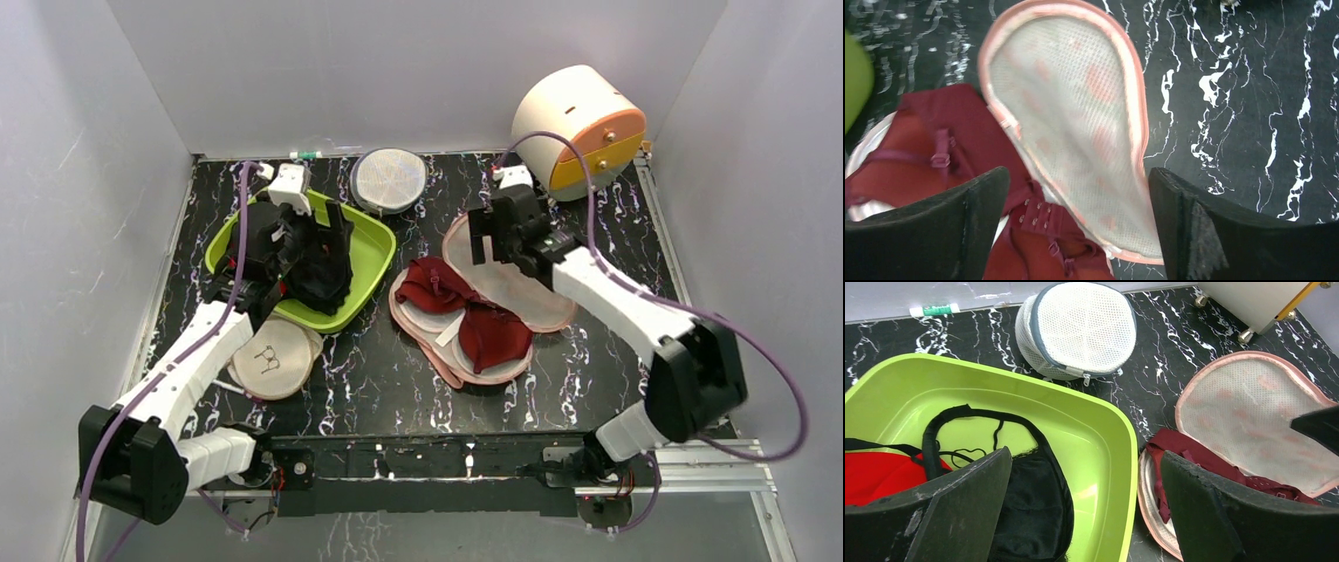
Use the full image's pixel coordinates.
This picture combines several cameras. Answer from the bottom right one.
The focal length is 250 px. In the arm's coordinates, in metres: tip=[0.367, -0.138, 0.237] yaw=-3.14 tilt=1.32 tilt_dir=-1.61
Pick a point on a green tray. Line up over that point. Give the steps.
Green tray: pixel (1090, 416)
Where the gripper would land: (1060, 503)
Error right in the picture ≈ 0.035 m
Error up in the picture ≈ 0.120 m
Picture right, in the arm's axes = (cos(yaw), sin(yaw)) = (cos(-3.14), sin(-3.14)) = (-1.000, -0.002)
Picture up, in the arm's axes = (-sin(yaw), cos(yaw)) = (0.002, -1.000)
Move = error right × picture right + error up × picture up = 0.035 × (-1.000, -0.002) + 0.120 × (0.002, -1.000) = (-0.035, -0.120) m
New position = tip + move = (0.367, -0.138) + (-0.035, -0.120) = (0.332, -0.258) m
Length of the move = √((-0.035)² + (-0.120)²) = 0.125 m
Lined up already (within 0.02 m)? 0.125 ≥ 0.02, so no
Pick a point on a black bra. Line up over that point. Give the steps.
Black bra: pixel (1031, 498)
Where the gripper would land: (1060, 503)
Error right in the picture ≈ -0.036 m
Error up in the picture ≈ 0.005 m
Picture right, in the arm's axes = (cos(yaw), sin(yaw)) = (cos(-3.14), sin(-3.14)) = (-1.000, -0.002)
Picture up, in the arm's axes = (-sin(yaw), cos(yaw)) = (0.002, -1.000)
Move = error right × picture right + error up × picture up = -0.036 × (-1.000, -0.002) + 0.005 × (0.002, -1.000) = (0.036, -0.005) m
New position = tip + move = (0.367, -0.138) + (0.036, -0.005) = (0.403, -0.143) m
Length of the move = √(0.036² + (-0.005)²) = 0.036 m
Lined up already (within 0.02 m)? 0.036 ≥ 0.02, so no
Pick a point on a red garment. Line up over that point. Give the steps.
Red garment: pixel (880, 474)
Where the gripper would land: (1060, 503)
Error right in the picture ≈ -0.207 m
Error up in the picture ≈ 0.021 m
Picture right, in the arm's axes = (cos(yaw), sin(yaw)) = (cos(-3.14), sin(-3.14)) = (-1.000, -0.002)
Picture up, in the arm's axes = (-sin(yaw), cos(yaw)) = (0.002, -1.000)
Move = error right × picture right + error up × picture up = -0.207 × (-1.000, -0.002) + 0.021 × (0.002, -1.000) = (0.207, -0.021) m
New position = tip + move = (0.367, -0.138) + (0.207, -0.021) = (0.574, -0.159) m
Length of the move = √(0.207² + (-0.021)²) = 0.208 m
Lined up already (within 0.02 m)? 0.208 ≥ 0.02, so no
